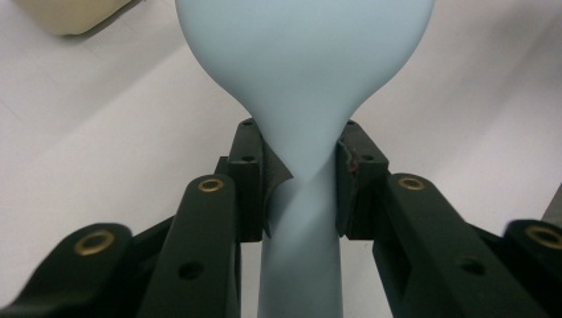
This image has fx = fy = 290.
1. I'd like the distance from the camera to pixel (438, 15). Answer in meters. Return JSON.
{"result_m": 0.212}
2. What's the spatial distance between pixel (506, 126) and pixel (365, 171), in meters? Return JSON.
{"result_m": 0.167}
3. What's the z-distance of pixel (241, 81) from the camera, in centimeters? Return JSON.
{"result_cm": 7.6}
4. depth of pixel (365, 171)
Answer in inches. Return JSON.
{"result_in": 3.0}
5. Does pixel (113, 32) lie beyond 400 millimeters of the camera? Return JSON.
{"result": false}
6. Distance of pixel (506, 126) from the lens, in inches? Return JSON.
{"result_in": 7.3}
